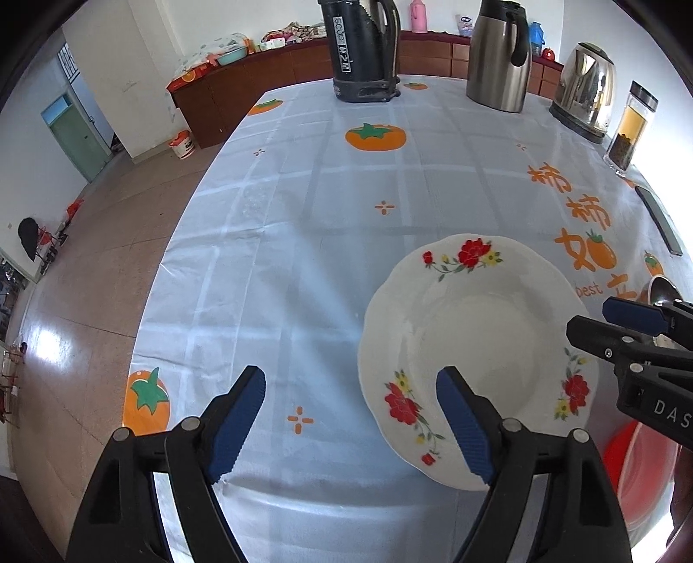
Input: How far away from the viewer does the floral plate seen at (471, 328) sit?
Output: 18.2 cm
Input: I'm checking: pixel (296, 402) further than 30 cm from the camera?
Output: no
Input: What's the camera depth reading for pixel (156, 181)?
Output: 207.7 cm
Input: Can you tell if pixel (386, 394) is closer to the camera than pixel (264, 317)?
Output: yes
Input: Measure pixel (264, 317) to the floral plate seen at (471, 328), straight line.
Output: 17.2 cm
